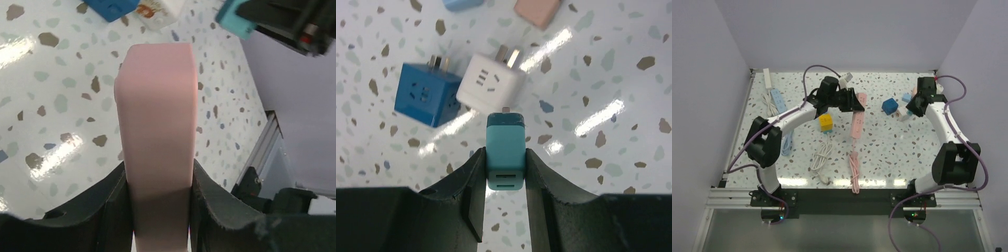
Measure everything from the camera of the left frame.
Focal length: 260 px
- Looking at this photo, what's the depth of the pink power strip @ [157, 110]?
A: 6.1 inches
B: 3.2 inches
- B: 3.2 inches
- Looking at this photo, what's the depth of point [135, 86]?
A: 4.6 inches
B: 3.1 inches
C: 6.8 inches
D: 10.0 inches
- B: 3.1 inches
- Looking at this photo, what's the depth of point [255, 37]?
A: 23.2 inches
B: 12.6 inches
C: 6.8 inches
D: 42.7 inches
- A: 23.2 inches
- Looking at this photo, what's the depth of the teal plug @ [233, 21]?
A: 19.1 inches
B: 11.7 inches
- B: 11.7 inches
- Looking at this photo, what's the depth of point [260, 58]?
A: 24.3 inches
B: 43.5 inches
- A: 24.3 inches
